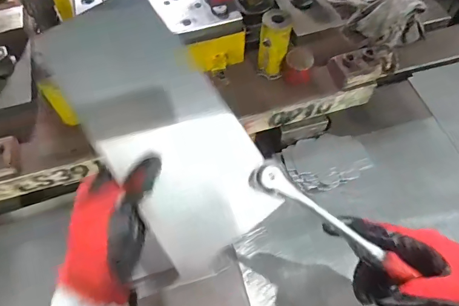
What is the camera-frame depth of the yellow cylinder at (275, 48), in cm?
53.2
